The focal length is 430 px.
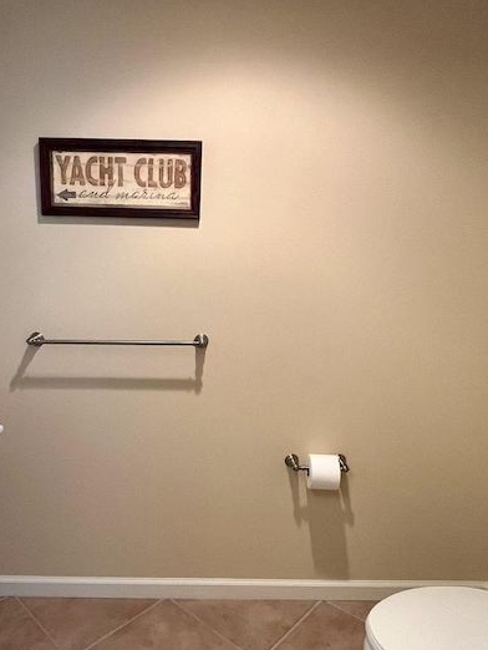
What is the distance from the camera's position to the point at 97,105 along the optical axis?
4.67 feet

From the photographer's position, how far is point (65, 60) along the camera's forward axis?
140cm

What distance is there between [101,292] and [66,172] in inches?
15.9

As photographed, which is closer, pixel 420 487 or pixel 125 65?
pixel 125 65

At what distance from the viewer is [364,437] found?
1658 mm

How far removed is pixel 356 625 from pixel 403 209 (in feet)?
5.00

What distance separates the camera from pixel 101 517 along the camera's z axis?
153 centimetres

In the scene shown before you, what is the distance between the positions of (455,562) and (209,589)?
38.8 inches

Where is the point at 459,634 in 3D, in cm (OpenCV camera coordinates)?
(52, 77, 106)

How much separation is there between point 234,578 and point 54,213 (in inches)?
60.7

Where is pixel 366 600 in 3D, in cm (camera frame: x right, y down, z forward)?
(49, 112, 172)

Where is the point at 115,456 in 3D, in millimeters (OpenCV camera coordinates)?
(-493, 502, 1526)

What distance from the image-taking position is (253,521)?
1.63 m

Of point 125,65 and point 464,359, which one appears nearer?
point 125,65

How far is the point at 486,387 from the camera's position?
5.58 feet

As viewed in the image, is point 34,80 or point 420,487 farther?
point 420,487

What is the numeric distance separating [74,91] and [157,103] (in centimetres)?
27

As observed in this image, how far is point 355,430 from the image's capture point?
1652 mm

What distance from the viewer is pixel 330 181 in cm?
155

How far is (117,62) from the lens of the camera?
1422 millimetres

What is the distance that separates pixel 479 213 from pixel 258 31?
3.10ft
